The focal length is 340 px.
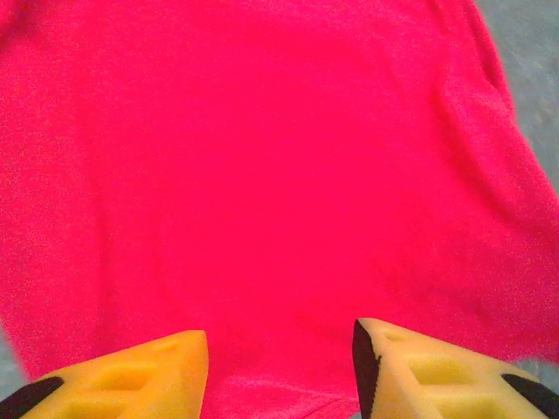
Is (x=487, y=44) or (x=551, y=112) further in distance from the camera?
(x=551, y=112)

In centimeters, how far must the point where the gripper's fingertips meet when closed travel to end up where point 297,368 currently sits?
13.6

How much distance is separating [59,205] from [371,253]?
0.19m

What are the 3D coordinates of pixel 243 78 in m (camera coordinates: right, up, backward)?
(-0.021, 0.086, -0.224)

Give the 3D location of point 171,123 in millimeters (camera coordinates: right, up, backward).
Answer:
(-62, 52, -205)

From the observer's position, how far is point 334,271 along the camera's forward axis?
0.23 metres

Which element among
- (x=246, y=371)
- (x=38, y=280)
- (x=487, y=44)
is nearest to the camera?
(x=38, y=280)

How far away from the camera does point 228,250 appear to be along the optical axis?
20.5cm

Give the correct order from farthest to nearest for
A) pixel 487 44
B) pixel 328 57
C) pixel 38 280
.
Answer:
pixel 487 44 > pixel 328 57 > pixel 38 280

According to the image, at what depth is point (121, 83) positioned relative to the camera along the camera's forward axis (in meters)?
0.20

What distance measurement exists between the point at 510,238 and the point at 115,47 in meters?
0.32

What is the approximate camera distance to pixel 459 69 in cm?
29.2

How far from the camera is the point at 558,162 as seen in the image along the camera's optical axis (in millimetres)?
330

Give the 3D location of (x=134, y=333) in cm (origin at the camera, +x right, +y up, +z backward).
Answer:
(-7.6, -6.6, -18.4)

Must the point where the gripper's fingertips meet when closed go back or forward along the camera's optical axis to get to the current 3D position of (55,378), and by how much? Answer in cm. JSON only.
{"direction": "back", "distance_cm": 2.8}

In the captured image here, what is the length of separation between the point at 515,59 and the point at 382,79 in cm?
16.7

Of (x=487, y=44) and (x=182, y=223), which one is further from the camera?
(x=487, y=44)

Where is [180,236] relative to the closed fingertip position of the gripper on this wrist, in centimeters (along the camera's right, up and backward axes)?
(-5.6, 1.9, -10.3)

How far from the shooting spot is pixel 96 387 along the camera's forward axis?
0.217ft

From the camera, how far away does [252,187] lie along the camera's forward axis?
0.22 meters

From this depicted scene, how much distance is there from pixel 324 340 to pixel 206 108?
165 mm

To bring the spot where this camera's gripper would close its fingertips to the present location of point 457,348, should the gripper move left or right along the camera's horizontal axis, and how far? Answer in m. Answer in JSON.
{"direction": "right", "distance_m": 0.038}

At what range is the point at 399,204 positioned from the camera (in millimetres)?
251

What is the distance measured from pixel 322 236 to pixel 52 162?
0.538 feet

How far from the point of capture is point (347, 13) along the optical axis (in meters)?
0.26

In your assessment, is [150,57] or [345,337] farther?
[345,337]

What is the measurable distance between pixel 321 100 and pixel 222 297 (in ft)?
0.49
